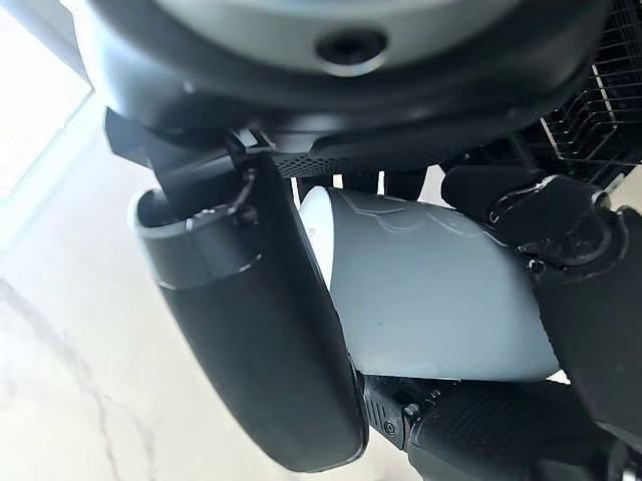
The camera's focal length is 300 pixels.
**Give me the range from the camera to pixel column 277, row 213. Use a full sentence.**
The depth of pixel column 277, row 213 is 6.2 cm.

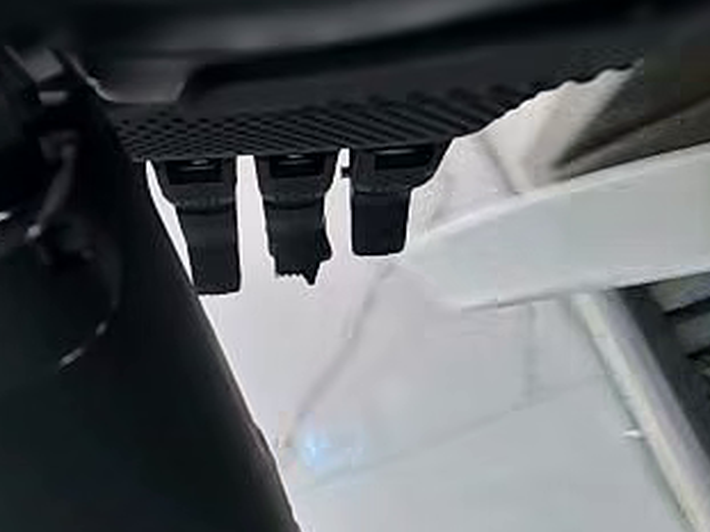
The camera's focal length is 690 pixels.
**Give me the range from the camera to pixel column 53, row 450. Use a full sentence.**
The depth of pixel column 53, row 450 is 5.9 cm.

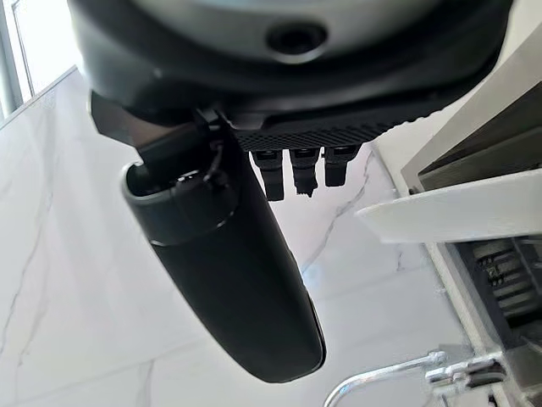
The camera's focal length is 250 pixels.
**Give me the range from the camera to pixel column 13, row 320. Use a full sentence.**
The depth of pixel column 13, row 320 is 74.5 cm.

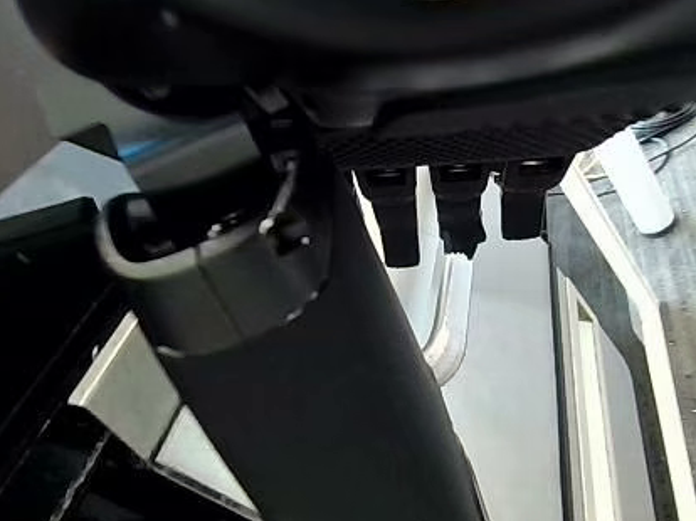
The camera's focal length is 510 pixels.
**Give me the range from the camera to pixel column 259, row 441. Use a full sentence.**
The depth of pixel column 259, row 441 is 7.1 cm.

